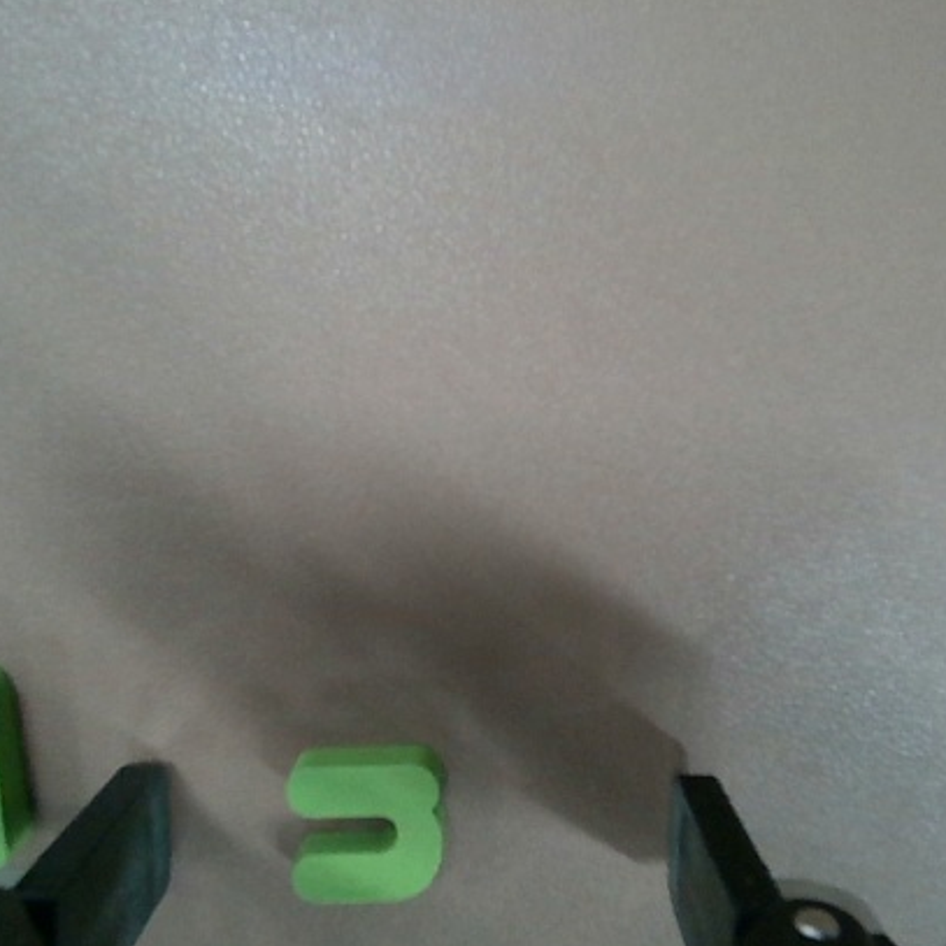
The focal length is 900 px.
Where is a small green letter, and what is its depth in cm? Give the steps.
Location: (384, 863)
Edges: (364, 750), (370, 900)
Size in pixels = sqrt((370 - 364)^2 + (900 - 750)^2) = 150 px
True size: about 2.4 cm
Distance = focal length * true size / size in pixels = 900 * 2.4 / 150 = 14.4 cm
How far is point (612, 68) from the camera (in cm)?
13.3
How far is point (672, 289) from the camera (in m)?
0.138
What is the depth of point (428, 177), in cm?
13.5
